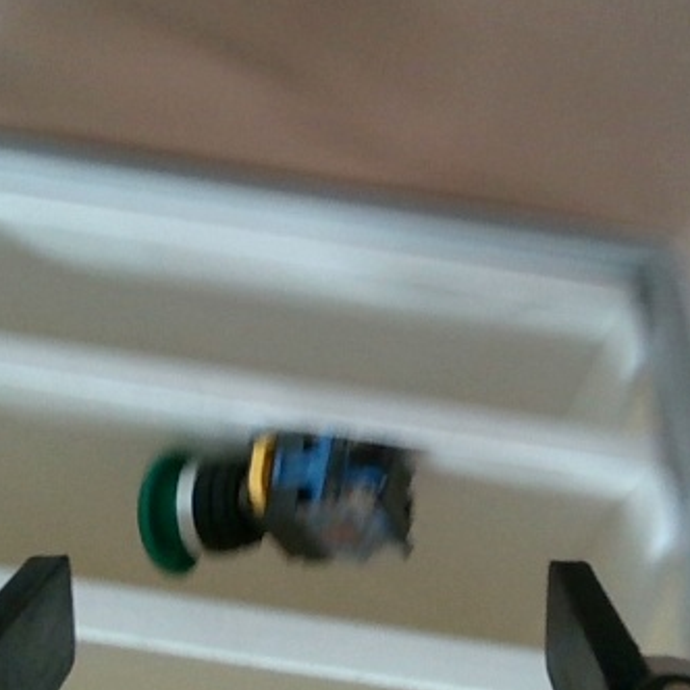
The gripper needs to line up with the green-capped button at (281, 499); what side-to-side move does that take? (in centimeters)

left 1.2 cm

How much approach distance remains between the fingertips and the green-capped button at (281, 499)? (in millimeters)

about 61 mm

